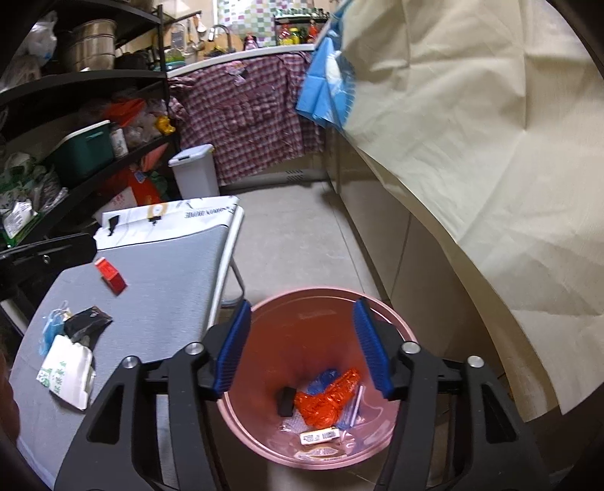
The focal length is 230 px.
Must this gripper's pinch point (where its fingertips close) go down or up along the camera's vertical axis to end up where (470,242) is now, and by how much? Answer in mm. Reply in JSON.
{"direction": "up", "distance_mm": 40}

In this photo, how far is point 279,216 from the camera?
107.7cm

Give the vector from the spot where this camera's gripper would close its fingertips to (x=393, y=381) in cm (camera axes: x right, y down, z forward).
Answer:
(2.9, 0.8, -6.6)

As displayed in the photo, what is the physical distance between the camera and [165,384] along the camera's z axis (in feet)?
0.200

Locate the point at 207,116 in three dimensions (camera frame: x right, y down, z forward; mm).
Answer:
(-505, -697, 1019)

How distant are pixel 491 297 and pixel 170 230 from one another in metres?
0.513

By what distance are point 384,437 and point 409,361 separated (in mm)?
194

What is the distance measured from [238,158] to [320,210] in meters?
0.547

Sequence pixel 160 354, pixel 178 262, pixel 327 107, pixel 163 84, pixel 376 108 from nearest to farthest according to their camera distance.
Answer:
pixel 160 354 → pixel 376 108 → pixel 178 262 → pixel 327 107 → pixel 163 84

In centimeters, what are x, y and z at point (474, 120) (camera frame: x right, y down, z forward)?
(13.5, -10.0, 12.3)

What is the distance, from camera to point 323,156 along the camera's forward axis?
3.940ft

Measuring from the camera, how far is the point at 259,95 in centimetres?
98.7

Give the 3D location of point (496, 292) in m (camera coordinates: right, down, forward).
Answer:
(0.108, 0.024, 0.093)

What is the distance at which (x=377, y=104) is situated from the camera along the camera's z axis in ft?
1.004

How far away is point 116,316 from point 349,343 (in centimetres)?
38.5

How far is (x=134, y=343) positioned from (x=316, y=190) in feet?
3.810

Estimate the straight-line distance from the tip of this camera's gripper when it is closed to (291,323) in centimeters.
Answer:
23.6

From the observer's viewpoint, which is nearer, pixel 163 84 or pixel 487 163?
pixel 487 163

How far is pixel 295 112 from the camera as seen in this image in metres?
1.036

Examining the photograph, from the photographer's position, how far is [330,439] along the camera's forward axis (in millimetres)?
315

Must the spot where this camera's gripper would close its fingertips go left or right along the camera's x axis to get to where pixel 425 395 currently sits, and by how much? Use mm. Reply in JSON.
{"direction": "right", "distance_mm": 35}

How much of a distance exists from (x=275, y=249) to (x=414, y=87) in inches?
29.39

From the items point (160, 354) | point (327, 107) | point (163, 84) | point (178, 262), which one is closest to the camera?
point (160, 354)

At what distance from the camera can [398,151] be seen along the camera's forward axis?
9.95 inches

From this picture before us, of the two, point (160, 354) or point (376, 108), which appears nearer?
point (160, 354)

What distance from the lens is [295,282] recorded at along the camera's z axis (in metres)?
0.743

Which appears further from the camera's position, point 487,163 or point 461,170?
point 461,170
